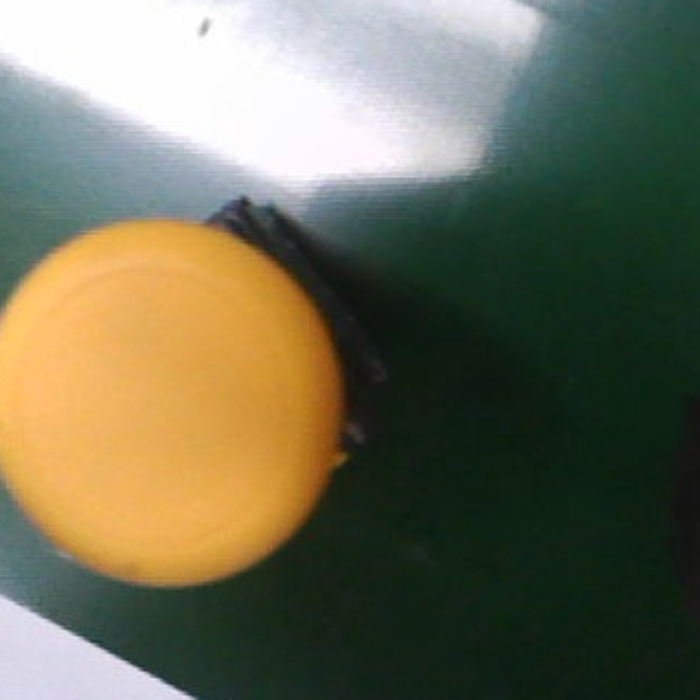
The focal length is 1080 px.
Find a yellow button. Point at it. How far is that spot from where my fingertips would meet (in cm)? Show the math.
Where the fingertips would meet: at (343, 495), depth ≈ 11.7 cm
Yellow button: at (163, 376), depth ≈ 11.2 cm
Forward = object depth - fingertip depth = 11.2 - 11.7 = -0.5 cm
Right of the fingertips ≈ -1.9 cm
Down from the fingertips ≈ -1.3 cm
Total distance = √(forward² + right² + down²) = √((-0.5)² + (-1.9)² + (-1.3)²) = 2.4 cm
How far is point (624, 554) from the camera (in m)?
0.180
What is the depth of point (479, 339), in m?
0.183
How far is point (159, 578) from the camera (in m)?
0.113
